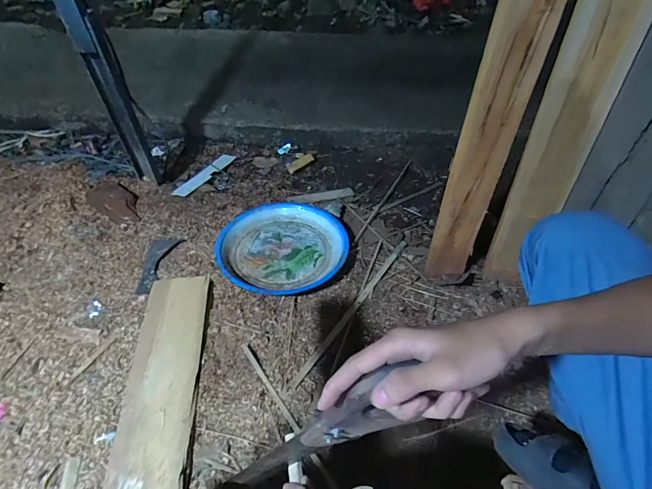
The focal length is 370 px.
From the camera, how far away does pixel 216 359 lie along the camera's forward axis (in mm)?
941

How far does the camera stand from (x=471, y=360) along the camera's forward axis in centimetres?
27.0

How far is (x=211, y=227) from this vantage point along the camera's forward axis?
1.239 meters

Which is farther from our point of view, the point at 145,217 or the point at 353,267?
the point at 145,217

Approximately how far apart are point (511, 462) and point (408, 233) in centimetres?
74.6

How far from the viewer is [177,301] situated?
511 millimetres

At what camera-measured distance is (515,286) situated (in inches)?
41.01

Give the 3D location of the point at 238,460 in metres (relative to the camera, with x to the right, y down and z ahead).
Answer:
(-0.182, 0.449, 0.777)

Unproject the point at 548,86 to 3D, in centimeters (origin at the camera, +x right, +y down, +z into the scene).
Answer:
(43.2, -30.7, 72.7)

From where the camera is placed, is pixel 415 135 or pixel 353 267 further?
pixel 415 135

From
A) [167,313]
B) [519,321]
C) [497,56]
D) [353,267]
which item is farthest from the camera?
[353,267]

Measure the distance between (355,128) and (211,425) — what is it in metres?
1.185

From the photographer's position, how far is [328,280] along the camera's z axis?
1075mm

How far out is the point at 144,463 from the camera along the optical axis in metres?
0.390

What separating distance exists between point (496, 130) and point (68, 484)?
2.899ft

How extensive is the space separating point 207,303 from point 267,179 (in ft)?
3.360

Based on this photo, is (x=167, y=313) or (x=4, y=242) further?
(x=4, y=242)

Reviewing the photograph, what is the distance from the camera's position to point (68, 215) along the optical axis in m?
1.271

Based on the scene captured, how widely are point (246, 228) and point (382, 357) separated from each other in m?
0.981

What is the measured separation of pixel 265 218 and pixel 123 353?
0.570 metres

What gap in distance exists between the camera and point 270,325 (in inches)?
38.32

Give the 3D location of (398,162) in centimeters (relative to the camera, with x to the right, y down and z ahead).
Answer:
(29.5, -33.5, 152.2)

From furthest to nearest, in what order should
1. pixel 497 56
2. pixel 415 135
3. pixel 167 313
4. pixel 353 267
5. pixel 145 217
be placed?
pixel 415 135 → pixel 145 217 → pixel 353 267 → pixel 497 56 → pixel 167 313
